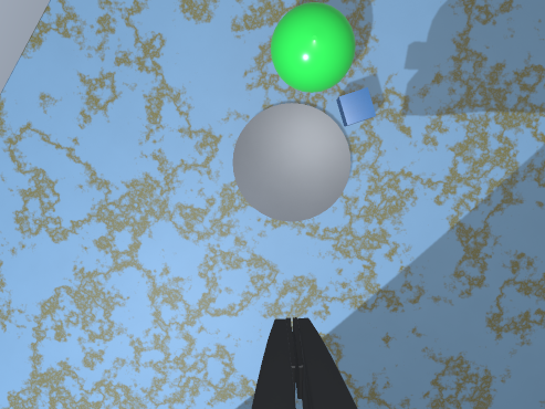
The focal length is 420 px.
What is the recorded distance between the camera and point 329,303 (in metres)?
0.333

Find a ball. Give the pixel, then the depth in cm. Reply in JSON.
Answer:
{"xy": [313, 46], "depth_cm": 25.4}

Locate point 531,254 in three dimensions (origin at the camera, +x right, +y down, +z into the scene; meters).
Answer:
(0.198, 0.039, 0.318)

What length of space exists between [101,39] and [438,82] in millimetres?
255

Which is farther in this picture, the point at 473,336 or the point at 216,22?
the point at 473,336

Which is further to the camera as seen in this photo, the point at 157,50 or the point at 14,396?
the point at 14,396

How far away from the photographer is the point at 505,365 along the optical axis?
1.086 ft

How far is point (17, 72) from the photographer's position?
12.70 inches

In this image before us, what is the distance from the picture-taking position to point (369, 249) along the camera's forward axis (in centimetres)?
32.5

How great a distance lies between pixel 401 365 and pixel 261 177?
0.620 ft

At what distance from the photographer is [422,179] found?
316mm

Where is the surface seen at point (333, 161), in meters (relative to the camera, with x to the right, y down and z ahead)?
(0.046, -0.032, 0.314)

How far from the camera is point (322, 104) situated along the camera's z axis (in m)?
0.313

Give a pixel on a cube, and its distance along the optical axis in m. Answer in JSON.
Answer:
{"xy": [356, 106], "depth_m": 0.291}

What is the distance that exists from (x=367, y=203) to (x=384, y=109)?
7.2 cm

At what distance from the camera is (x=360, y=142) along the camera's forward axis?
31.5 cm

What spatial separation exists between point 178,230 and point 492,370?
0.275 m

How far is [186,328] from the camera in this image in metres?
0.342

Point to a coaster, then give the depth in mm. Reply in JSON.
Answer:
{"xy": [291, 161], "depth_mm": 316}

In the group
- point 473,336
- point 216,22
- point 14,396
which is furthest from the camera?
point 14,396
